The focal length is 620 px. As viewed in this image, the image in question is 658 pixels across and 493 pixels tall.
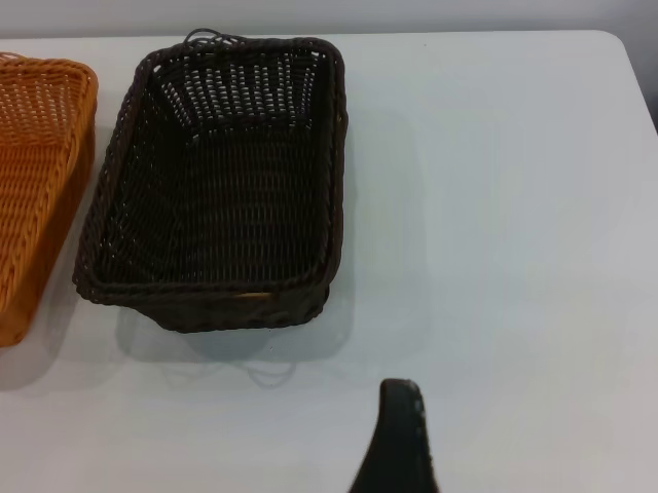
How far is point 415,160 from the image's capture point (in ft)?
2.023

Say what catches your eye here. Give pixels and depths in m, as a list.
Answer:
- black basket (221, 185): 0.603 m
- brown basket (36, 174): 0.630 m

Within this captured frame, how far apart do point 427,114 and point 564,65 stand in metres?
0.168

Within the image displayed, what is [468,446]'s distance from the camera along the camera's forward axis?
46.3cm

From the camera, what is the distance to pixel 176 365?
1.666 ft

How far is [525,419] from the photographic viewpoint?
1.549 feet

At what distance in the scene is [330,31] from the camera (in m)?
0.752

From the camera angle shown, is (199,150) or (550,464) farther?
(199,150)

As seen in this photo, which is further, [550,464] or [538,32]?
[538,32]

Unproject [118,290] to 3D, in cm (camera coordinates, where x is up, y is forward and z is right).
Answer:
(-2.7, 43.7, -14.2)

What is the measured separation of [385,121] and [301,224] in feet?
0.513

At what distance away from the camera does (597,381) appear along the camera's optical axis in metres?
0.486

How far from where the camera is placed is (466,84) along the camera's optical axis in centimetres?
67.3

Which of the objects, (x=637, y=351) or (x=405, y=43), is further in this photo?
(x=405, y=43)

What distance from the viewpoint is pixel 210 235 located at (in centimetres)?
57.0

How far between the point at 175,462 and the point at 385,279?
22.3 cm

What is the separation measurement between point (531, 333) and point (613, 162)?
210mm

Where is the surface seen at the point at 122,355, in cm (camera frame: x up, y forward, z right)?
(-8.5, 51.5, -16.4)
